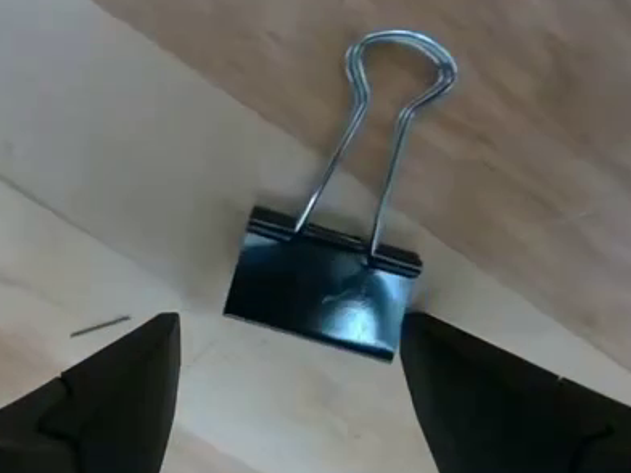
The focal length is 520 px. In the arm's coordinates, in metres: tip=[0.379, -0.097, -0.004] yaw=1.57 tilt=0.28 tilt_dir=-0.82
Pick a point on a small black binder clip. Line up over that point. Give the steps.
Small black binder clip: at (321, 285)
Spot straight below the gripper: (297, 333)
Gap right in the picture ≈ 0.004 m
Gap up in the picture ≈ 0.017 m
Picture right, in the arm's axes = (cos(yaw), sin(yaw)) = (cos(1.57), sin(1.57)) = (0.001, 1.000)
Picture up, in the arm's axes = (-sin(yaw), cos(yaw)) = (-1.000, 0.001)
Move = gap right * picture right + gap up * picture up = 0.004 * (0.001, 1.000) + 0.017 * (-1.000, 0.001) = (-0.017, 0.004) m
Target = tip + move = (0.379, -0.097) + (-0.017, 0.004) = (0.362, -0.093) m
Distance to move = sqrt((-0.017)^2 + 0.004^2) = 0.017 m
Lined up already (within 0.02 m)? 0.017 < 0.02, so yes
